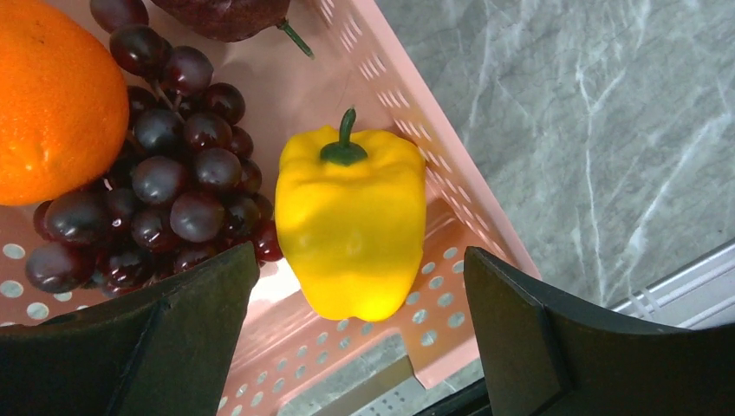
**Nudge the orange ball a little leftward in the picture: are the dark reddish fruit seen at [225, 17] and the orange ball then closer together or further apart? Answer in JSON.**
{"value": "further apart"}

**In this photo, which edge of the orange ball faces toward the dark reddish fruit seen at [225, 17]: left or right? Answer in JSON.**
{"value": "right"}

